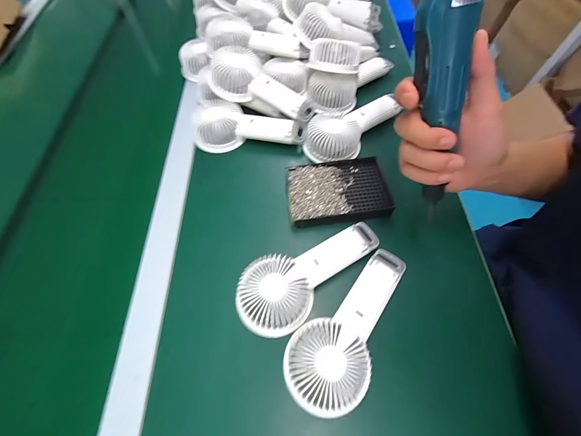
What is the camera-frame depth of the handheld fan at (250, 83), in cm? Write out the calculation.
Edge pixels: (206, 72), (306, 99)
Physical span parallel to the image plane ≈ 16.7 cm
Span in pixels = √((306 − 206)² + (99 − 72)²) = 104 px
Focal length ≈ 270 px
Distance from the camera = focal length × physical span / span in pixels = 270 × 16.7 / 104 = 43.4 cm
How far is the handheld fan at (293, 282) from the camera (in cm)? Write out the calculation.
Edge pixels: (252, 333), (363, 222)
Physical span parallel to the image plane ≈ 18.2 cm
Span in pixels = √((363 − 252)² + (333 − 222)²) = 157 px
Distance from the camera = focal length × physical span / span in pixels = 270 × 18.2 / 157 = 31.3 cm
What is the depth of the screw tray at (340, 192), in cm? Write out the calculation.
Edge pixels: (287, 199), (387, 186)
Physical span parallel to the image plane ≈ 14.2 cm
Span in pixels = √((387 − 287)² + (199 − 186)²) = 101 px
Distance from the camera = focal length × physical span / span in pixels = 270 × 14.2 / 101 = 38.0 cm
